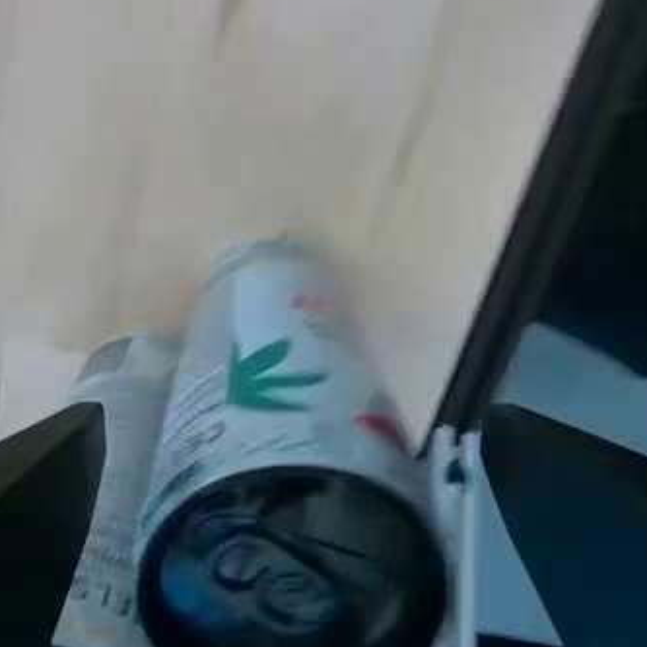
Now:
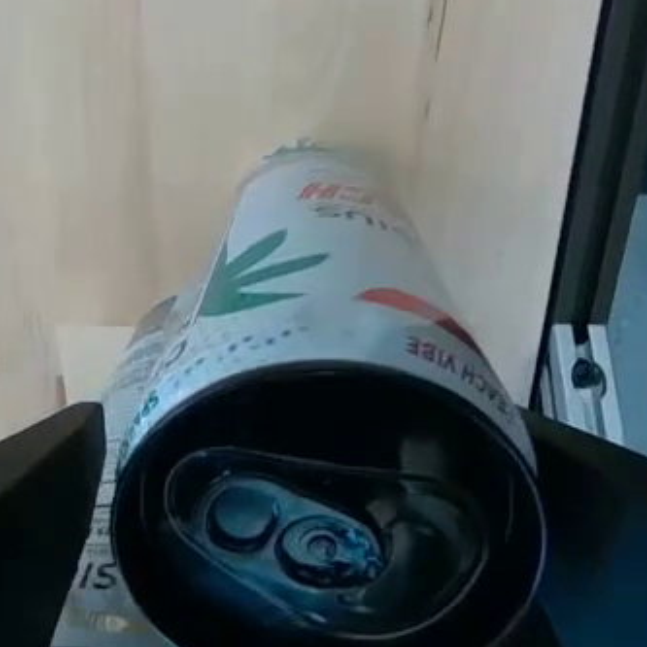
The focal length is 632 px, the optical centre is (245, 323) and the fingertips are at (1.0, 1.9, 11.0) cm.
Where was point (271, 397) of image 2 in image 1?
[285, 485]
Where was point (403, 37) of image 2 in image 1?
[374, 164]
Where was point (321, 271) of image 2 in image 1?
[324, 390]
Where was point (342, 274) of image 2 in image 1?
[341, 397]
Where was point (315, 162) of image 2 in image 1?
[300, 267]
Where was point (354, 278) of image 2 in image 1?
[349, 403]
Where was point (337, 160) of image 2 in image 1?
[315, 267]
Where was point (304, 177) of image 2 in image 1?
[292, 283]
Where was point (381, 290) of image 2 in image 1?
[367, 417]
